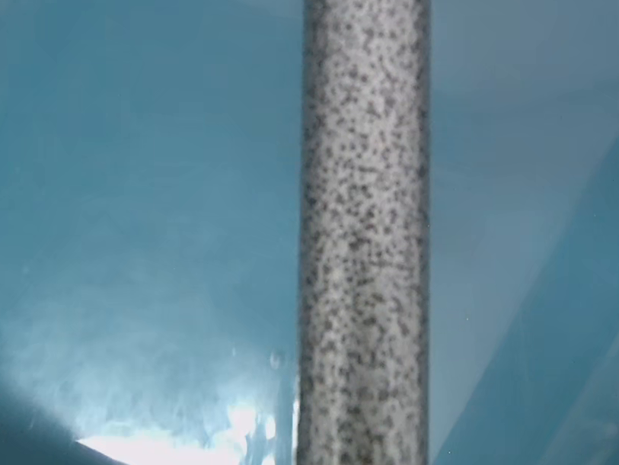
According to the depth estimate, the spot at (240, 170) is 14.7 centimeters from the camera.
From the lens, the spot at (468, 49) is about 14.3 centimeters away.
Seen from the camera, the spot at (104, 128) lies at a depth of 14.2 centimeters.
